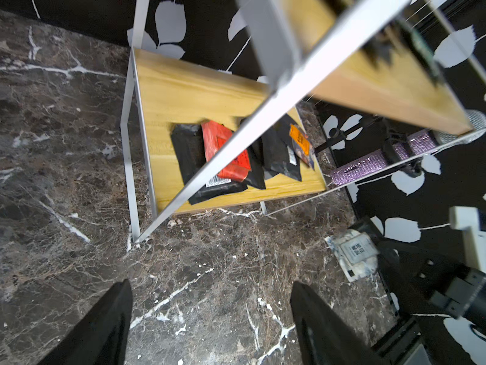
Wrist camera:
* **the microphone seen at [426, 140] horizontal side vs hand:** right
* **depth reading for the microphone seen at [426, 140]:** 34.8 centimetres
